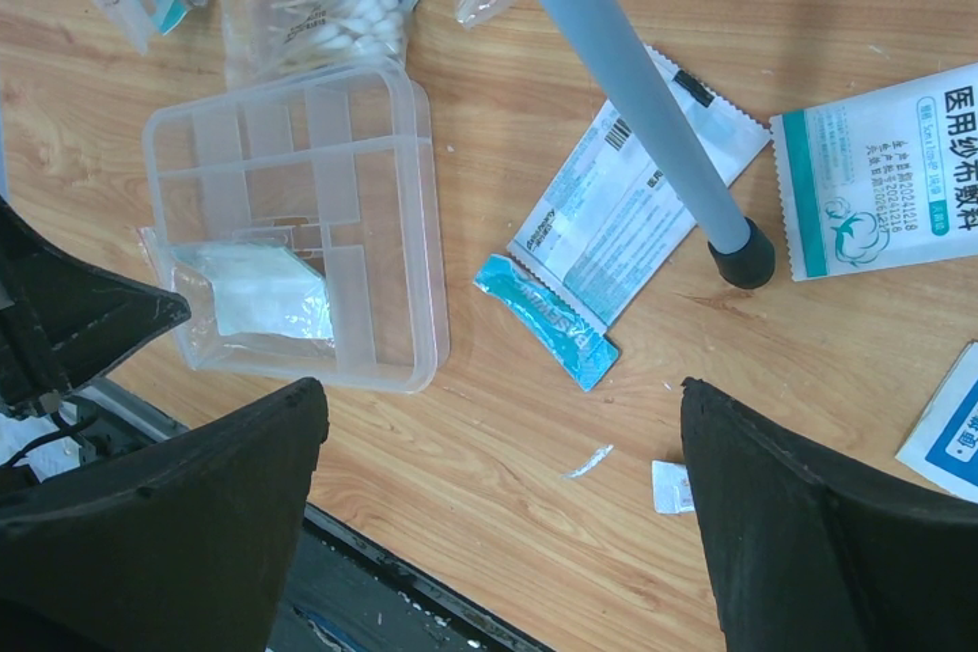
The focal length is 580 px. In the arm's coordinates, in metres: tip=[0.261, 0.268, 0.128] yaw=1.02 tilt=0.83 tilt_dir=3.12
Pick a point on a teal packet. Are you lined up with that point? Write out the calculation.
Teal packet: pixel (579, 347)
Where the gripper would land if it went straight down: (636, 320)
Gap right in the picture ≈ -0.025 m
Gap up in the picture ≈ -0.014 m
Picture right, in the arm's axes = (cos(yaw), sin(yaw)) = (cos(1.02), sin(1.02)) = (0.523, 0.852)
Picture up, in the arm's axes = (-sin(yaw), cos(yaw)) = (-0.852, 0.523)
Move = gap right × picture right + gap up × picture up = -0.025 × (0.523, 0.852) + (-0.014) × (-0.852, 0.523) = (-0.001, -0.029) m
Goal = tip + move = (0.261, 0.268) + (-0.001, -0.029) = (0.260, 0.239) m
Length of the move = √((-0.001)² + (-0.029)²) = 0.029 m
Lined up (within 0.02 m)? 0.029 ≥ 0.02, so no
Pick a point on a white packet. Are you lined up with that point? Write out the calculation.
White packet: pixel (939, 169)
Where the gripper would land if it went straight down: (636, 320)
Gap right in the picture ≈ 0.099 m
Gap up in the picture ≈ 0.058 m
Picture right, in the arm's axes = (cos(yaw), sin(yaw)) = (cos(1.02), sin(1.02)) = (0.523, 0.852)
Picture up, in the arm's axes = (-sin(yaw), cos(yaw)) = (-0.852, 0.523)
Move = gap right × picture right + gap up × picture up = 0.099 × (0.523, 0.852) + 0.058 × (-0.852, 0.523) = (0.002, 0.115) m
Goal = tip + move = (0.261, 0.268) + (0.002, 0.115) = (0.263, 0.383) m
Length of the move = √(0.002² + 0.115²) = 0.115 m
Lined up (within 0.02 m)? 0.115 ≥ 0.02, so no
